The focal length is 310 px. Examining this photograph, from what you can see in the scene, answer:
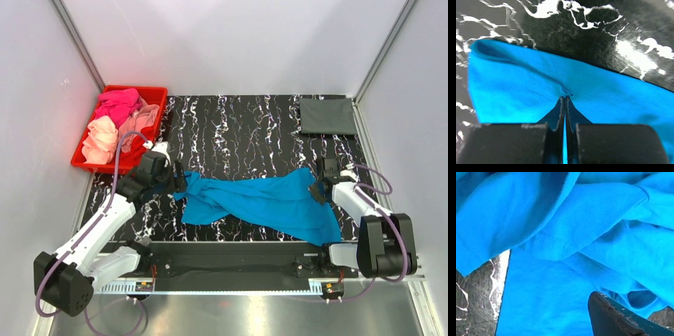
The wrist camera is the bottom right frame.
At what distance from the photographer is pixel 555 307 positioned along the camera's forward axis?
0.284 meters

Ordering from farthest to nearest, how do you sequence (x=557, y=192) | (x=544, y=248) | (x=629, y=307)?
1. (x=629, y=307)
2. (x=544, y=248)
3. (x=557, y=192)

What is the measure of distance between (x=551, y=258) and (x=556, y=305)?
65 mm

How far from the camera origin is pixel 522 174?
21.5cm

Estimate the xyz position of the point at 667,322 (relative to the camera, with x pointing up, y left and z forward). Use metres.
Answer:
(-0.071, -0.106, 0.337)

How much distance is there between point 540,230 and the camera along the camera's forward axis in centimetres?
22.3

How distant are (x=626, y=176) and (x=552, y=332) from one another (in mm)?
157

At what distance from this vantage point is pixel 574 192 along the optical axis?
22.1 cm

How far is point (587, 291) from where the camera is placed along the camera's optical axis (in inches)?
11.49

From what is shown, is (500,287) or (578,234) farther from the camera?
(500,287)

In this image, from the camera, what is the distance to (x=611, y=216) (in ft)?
0.728

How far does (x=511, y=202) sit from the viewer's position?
0.220m

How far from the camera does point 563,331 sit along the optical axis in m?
0.290

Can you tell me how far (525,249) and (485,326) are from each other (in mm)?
85

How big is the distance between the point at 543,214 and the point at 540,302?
9.9 centimetres

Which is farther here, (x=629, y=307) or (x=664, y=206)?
(x=629, y=307)

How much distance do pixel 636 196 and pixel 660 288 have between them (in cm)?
8.4

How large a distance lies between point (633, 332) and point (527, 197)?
5.65 inches

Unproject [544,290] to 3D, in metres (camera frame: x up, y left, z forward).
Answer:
(-0.033, 0.019, 0.278)

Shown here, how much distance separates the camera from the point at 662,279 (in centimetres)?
26.6

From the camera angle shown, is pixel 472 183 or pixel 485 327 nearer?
pixel 472 183

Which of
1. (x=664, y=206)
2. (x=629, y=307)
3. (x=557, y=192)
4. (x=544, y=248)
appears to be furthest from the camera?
(x=629, y=307)

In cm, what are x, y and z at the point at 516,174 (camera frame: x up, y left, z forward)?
(5.6, 3.5, 21.5)
